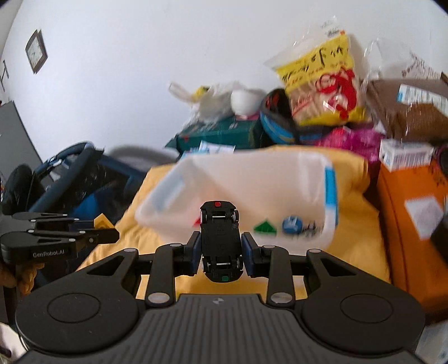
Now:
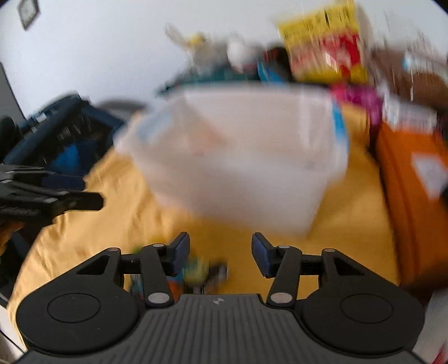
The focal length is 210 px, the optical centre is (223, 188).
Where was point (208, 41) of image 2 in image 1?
[211, 90]
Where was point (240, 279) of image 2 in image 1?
hidden
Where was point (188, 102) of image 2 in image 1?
[196, 164]
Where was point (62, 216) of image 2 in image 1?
hidden
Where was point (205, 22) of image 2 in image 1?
[206, 69]
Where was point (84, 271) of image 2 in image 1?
on the gripper
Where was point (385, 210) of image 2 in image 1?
[384, 250]
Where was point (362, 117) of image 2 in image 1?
[360, 162]
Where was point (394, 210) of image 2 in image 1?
[392, 249]
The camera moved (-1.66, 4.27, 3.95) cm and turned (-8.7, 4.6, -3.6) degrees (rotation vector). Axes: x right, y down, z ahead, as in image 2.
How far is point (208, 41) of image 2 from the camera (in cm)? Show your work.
In image 1: (211, 90)
Lens distortion: too large to triangulate
Depth by eye ≈ 50.0 cm
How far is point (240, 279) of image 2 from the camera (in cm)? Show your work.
In image 1: hidden, so can't triangulate
Depth by eye ≈ 24.0 cm
